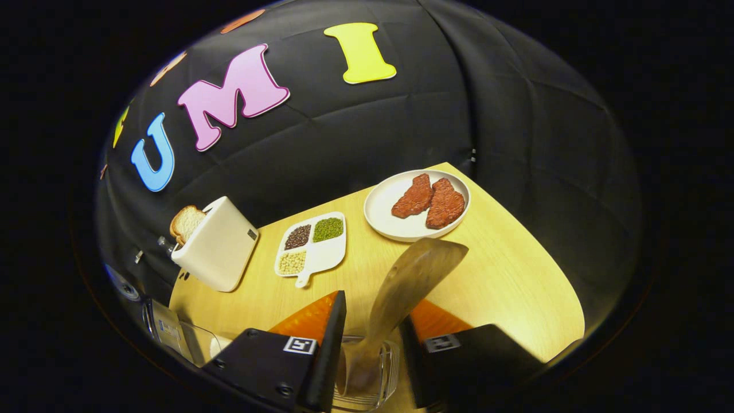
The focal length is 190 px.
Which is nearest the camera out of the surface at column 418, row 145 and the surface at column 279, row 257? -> the surface at column 279, row 257
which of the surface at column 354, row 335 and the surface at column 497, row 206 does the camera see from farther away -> the surface at column 497, row 206
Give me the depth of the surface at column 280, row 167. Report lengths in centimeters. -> 49 centimeters
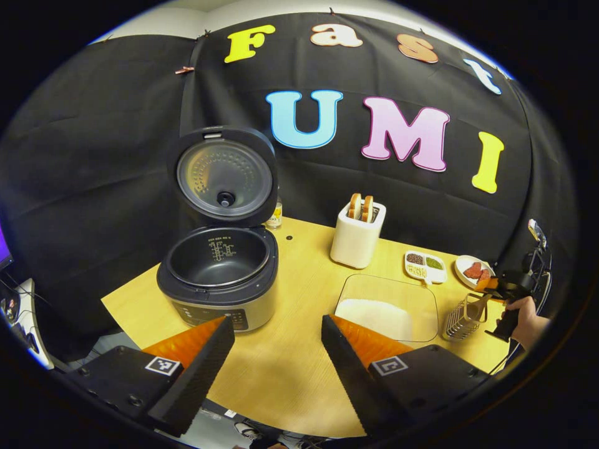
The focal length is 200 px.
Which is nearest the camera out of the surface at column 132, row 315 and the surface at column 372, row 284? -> the surface at column 132, row 315
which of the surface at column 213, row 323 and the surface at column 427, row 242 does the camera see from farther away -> the surface at column 427, row 242
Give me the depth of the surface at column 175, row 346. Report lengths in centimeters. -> 8 centimeters
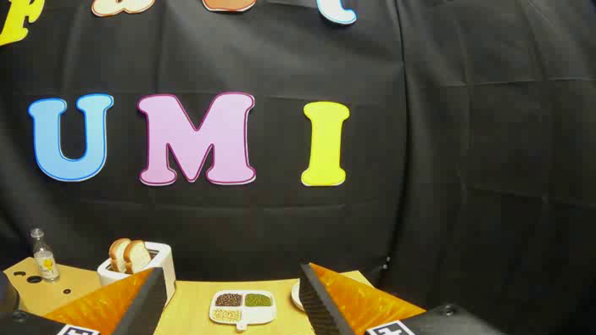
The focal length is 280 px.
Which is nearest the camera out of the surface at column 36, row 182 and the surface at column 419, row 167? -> the surface at column 36, row 182
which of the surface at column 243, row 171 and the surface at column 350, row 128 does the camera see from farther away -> the surface at column 350, row 128
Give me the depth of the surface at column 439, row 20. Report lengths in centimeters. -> 88 centimeters
